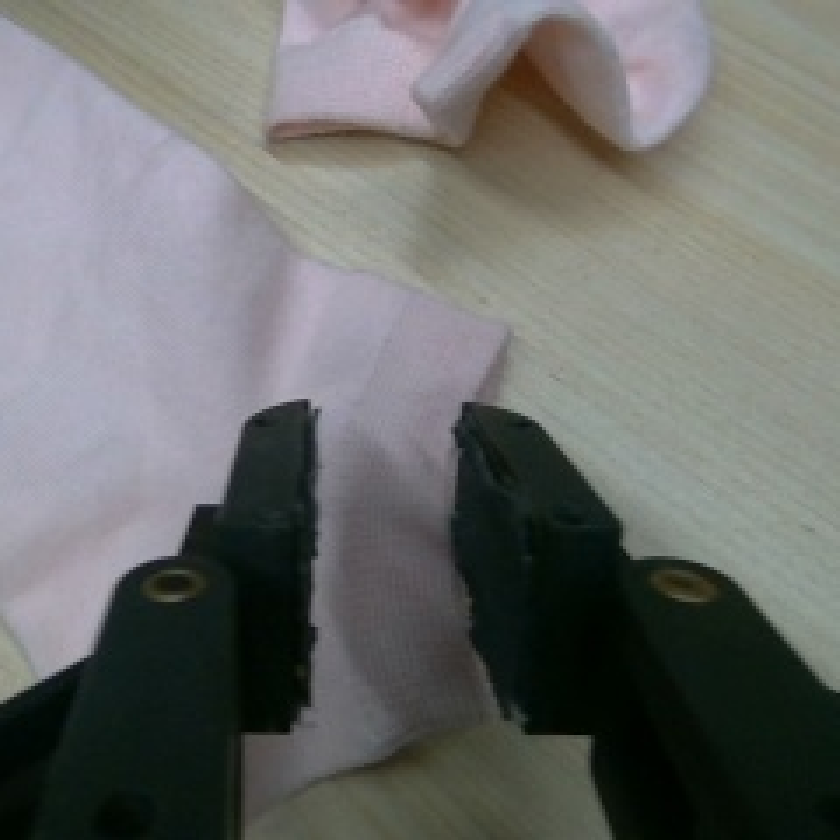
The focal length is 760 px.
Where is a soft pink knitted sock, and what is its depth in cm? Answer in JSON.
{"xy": [390, 64], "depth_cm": 14.2}
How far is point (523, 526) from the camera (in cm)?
7.2
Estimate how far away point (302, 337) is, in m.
0.117
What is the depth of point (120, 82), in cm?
16.0
